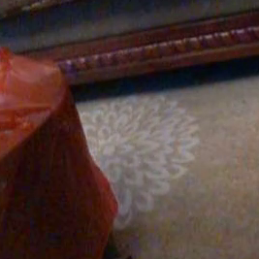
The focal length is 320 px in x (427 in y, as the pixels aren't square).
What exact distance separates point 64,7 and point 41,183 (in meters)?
0.586

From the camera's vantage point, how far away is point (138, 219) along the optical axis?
0.606 metres

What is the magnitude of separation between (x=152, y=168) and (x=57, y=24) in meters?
0.404

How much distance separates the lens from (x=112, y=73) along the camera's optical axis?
2.949 feet

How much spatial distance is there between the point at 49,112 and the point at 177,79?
2.199ft

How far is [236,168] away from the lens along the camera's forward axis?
2.044 ft

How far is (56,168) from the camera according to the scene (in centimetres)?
36.9

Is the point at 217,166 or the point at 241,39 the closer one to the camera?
the point at 217,166

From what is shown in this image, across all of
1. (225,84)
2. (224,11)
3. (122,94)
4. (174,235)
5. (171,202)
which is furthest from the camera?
(122,94)

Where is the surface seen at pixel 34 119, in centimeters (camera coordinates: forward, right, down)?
(35.5, -9.7, -0.7)

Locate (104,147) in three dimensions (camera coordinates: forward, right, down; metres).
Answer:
(0.826, -0.060, 0.036)

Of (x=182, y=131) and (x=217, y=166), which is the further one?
(x=182, y=131)

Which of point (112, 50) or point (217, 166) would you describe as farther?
point (112, 50)

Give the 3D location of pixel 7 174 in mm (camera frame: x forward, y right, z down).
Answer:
(322, -113, 32)

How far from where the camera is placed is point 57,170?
0.371m

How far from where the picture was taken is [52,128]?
1.177 ft

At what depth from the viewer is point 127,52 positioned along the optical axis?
0.863 m

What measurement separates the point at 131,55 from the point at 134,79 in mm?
193

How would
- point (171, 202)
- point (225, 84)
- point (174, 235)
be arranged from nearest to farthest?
point (174, 235) → point (171, 202) → point (225, 84)

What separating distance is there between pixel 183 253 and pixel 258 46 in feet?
1.499

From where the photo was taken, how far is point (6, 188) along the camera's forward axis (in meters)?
0.322

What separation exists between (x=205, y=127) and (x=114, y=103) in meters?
0.322

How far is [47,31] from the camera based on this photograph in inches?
36.00
